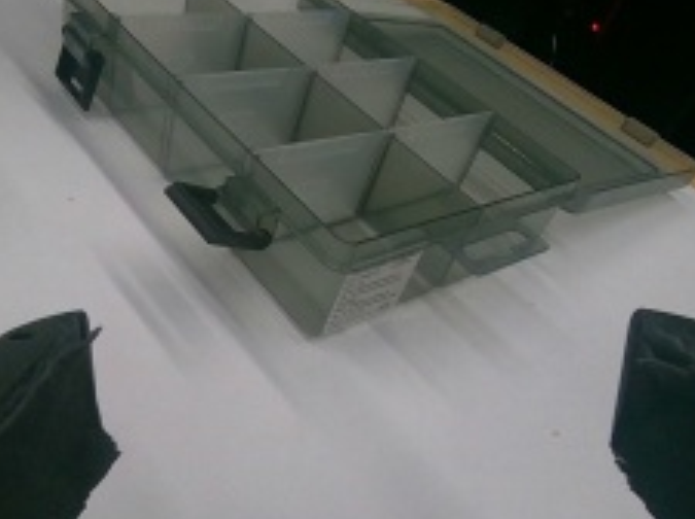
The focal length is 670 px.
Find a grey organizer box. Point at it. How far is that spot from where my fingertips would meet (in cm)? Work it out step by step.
Where the fingertips would meet: at (348, 342), depth ≈ 11.2 cm
Grey organizer box: at (372, 159), depth ≈ 24.9 cm
Forward = object depth - fingertip depth = 24.9 - 11.2 = 13.7 cm
Right of the fingertips ≈ 2.0 cm
Down from the fingertips ≈ -6.0 cm
Total distance = sqrt(forward^2 + right^2 + down^2) = sqrt(13.7^2 + 2.0^2 + (-6.0)^2) = 15.1 cm
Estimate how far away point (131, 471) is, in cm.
17.0
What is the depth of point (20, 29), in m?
0.319
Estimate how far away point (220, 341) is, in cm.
20.9
